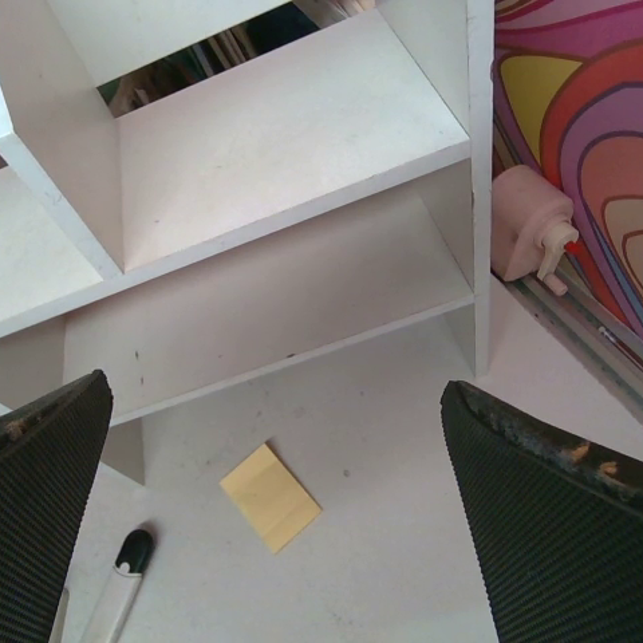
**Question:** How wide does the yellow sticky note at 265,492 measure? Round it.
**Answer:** The physical width of the yellow sticky note at 265,492 comes out to 2 inches.

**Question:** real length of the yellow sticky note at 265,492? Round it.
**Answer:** The overall length of the yellow sticky note at 265,492 works out to 3 inches.

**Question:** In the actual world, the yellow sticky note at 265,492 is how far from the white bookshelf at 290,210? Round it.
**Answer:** As the crow flies, the yellow sticky note at 265,492 to the white bookshelf at 290,210 is 11 inches.

